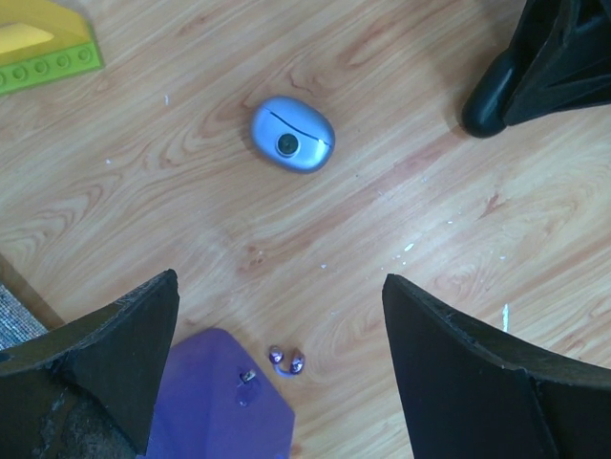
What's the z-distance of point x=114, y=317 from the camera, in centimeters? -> about 9.5 centimeters
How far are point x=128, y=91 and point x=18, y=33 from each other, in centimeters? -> about 7.4 centimeters
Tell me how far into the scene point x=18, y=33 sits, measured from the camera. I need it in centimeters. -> about 26.0 centimeters
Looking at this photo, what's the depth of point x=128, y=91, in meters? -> about 0.300 meters
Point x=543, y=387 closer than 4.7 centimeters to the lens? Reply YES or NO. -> NO
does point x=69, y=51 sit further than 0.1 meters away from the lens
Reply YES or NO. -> YES
